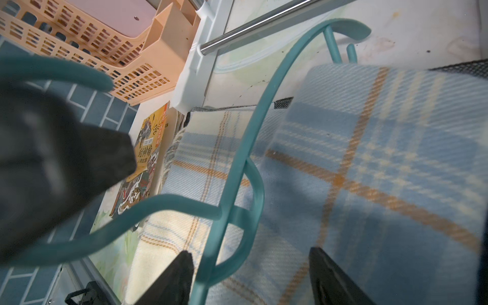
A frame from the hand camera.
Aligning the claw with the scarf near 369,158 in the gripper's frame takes 7.8 centimeters right and 3.9 centimeters up.
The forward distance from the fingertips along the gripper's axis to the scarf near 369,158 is 3.6 centimeters.
